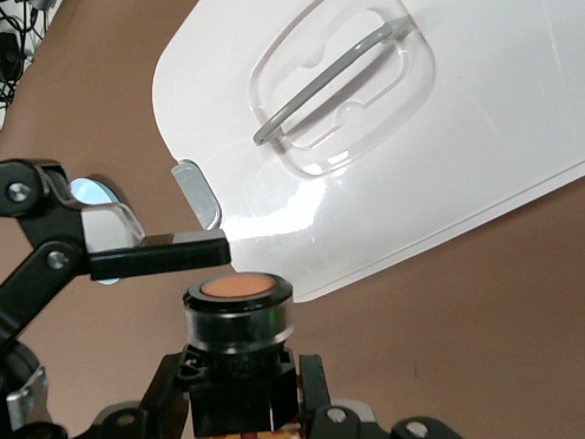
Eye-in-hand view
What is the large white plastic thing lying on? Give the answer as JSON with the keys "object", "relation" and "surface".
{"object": "large white plastic thing", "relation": "on", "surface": "plain brown surface"}
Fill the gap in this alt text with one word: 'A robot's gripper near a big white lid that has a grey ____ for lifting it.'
Handle
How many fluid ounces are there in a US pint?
There are 16 US fluid ounces in a US pint.
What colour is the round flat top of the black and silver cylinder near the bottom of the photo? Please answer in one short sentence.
Its round top is orange.
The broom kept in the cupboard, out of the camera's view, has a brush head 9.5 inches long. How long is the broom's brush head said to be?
9.5 inches
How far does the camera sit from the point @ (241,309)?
about 5.1in
